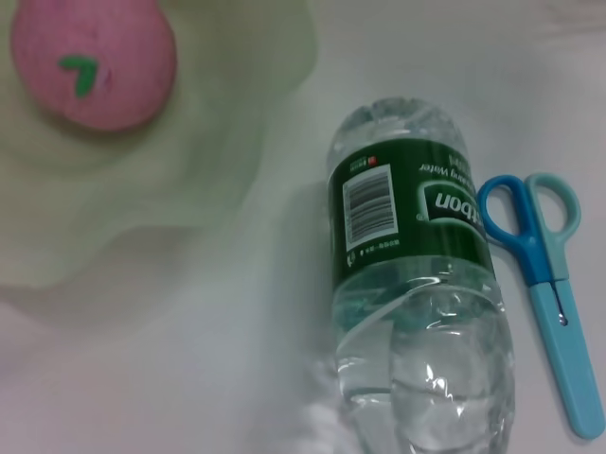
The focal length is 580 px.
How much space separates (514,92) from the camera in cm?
30.9

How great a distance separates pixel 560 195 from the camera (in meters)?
0.292

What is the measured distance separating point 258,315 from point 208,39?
0.142m

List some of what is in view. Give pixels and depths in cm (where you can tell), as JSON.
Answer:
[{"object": "scissors", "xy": [549, 274], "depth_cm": 26.9}, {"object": "bottle", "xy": [418, 285]}, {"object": "fruit plate", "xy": [189, 170], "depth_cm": 27.3}]

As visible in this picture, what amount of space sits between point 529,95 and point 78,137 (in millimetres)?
231

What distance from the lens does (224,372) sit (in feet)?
0.813

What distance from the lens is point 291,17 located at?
0.247m

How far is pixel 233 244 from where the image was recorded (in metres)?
0.266

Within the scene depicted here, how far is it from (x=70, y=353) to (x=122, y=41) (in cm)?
13.1

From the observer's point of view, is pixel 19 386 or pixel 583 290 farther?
pixel 583 290

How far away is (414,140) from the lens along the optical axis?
200 millimetres

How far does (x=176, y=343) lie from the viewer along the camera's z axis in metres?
0.250

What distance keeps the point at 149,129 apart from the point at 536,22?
221 millimetres

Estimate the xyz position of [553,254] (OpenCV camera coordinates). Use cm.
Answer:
(12.1, 1.2, 27.3)

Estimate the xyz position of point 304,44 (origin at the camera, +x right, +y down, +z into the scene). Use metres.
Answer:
(0.003, -0.078, 0.244)

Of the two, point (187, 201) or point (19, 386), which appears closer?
point (19, 386)

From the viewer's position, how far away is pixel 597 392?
0.834 feet

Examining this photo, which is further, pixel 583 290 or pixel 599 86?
pixel 599 86
